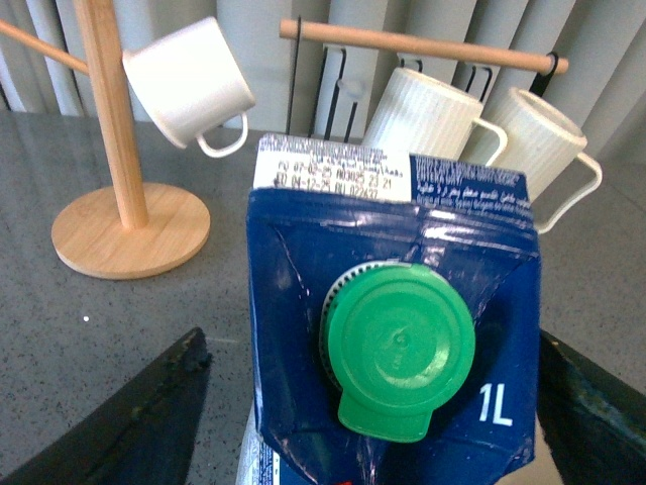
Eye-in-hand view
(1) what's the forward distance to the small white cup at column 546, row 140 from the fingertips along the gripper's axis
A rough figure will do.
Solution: 22 cm along the approach axis.
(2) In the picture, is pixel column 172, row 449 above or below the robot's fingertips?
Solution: Pixel column 172, row 449 appears below the robot's fingertips in the picture.
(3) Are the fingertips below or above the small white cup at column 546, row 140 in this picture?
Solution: The fingertips appear below the small white cup at column 546, row 140 in the picture.
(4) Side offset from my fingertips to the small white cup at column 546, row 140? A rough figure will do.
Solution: Something like 16 cm to the right.
